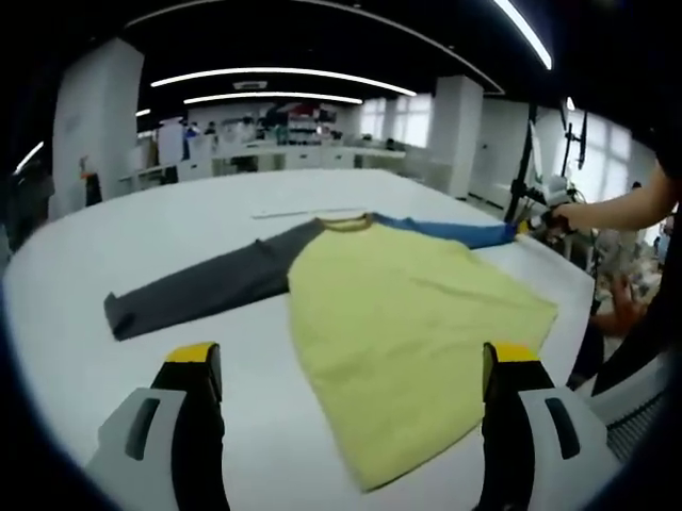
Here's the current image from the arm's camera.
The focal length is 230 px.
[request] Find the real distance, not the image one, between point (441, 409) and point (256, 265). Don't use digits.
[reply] Two hundred eighty-four millimetres.
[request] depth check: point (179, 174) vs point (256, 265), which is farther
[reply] Point (179, 174).
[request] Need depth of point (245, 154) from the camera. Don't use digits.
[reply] Two thousand thirty-seven millimetres.
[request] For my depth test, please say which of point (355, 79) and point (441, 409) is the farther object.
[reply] Point (355, 79).
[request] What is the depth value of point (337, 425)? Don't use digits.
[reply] One hundred thirty-three millimetres.
